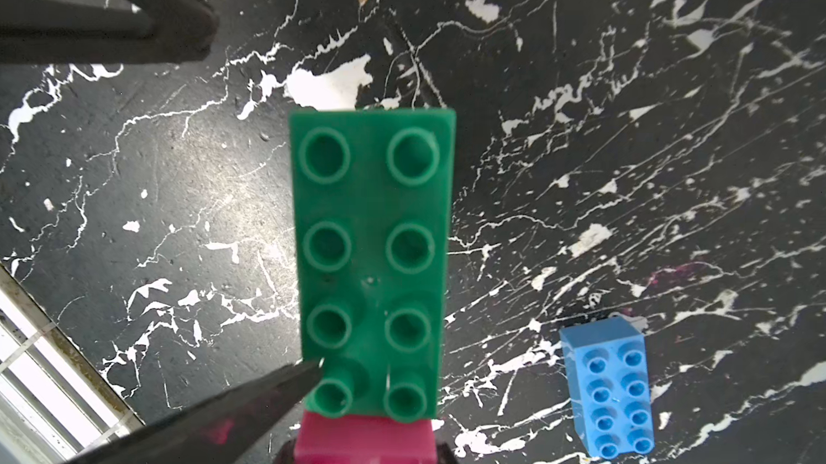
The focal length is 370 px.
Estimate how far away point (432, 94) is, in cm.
17.2
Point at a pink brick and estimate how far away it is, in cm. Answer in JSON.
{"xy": [364, 458], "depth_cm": 8.0}
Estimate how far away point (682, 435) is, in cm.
21.0
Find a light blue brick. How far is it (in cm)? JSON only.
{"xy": [603, 347], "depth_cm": 18.0}
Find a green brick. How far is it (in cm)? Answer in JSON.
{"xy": [371, 191], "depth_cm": 7.0}
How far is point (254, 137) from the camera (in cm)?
18.6
